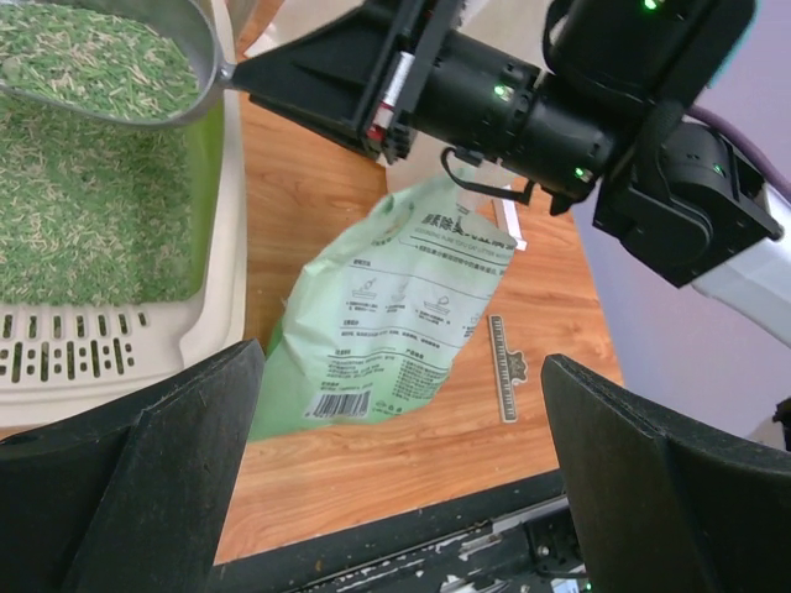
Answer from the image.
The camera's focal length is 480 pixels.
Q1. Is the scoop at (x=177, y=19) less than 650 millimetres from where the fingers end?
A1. yes

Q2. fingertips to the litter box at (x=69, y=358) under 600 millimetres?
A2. yes

